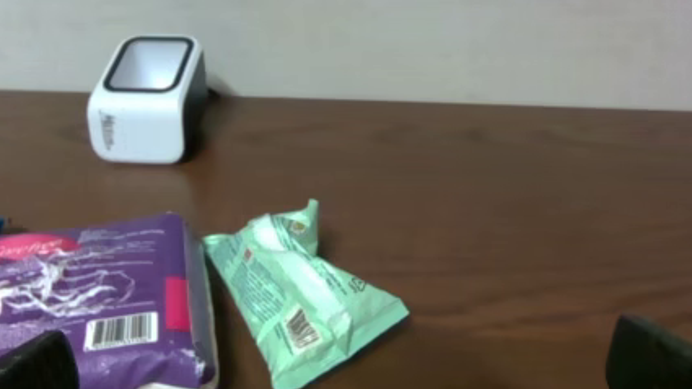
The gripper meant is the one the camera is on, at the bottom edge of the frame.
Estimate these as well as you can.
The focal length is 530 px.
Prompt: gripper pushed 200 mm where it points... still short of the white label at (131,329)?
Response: no

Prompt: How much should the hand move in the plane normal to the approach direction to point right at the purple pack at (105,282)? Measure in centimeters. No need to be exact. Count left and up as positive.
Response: 12, -9

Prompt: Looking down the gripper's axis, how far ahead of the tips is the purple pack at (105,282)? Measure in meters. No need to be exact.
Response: 0.15

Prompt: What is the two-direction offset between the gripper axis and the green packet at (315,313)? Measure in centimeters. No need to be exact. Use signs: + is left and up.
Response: 1, -11

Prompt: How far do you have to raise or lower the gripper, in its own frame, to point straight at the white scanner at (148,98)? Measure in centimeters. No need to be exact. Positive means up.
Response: -6

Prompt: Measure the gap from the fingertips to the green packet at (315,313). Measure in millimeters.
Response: 194

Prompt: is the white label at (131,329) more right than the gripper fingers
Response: no

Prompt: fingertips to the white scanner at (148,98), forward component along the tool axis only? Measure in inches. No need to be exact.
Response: 15

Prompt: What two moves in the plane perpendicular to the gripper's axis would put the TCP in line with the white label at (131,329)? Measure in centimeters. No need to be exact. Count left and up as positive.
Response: 9, -9

